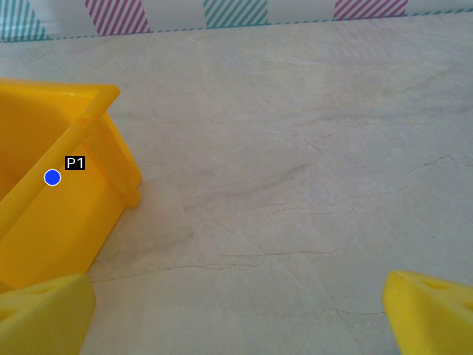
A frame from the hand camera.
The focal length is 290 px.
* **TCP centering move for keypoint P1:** 87 mm to the left and 13 mm up.
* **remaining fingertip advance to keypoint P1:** 54 mm.
